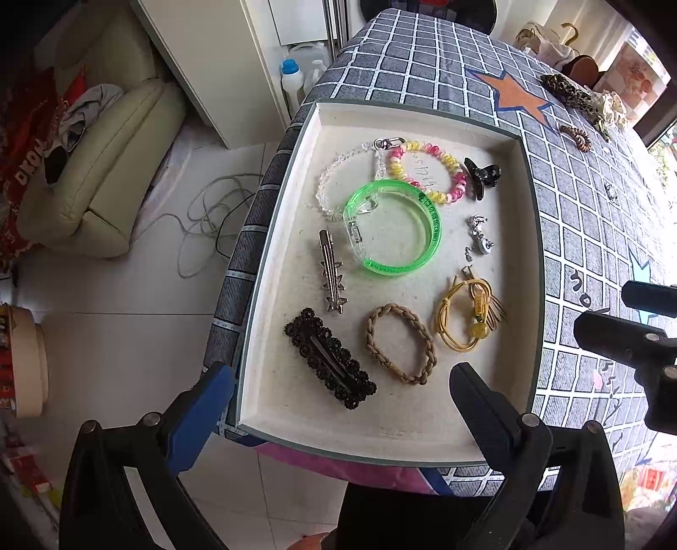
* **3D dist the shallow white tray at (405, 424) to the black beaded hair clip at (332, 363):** 2.9 inches
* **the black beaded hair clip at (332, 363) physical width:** 1.0 inches
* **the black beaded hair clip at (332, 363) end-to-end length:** 3.2 inches
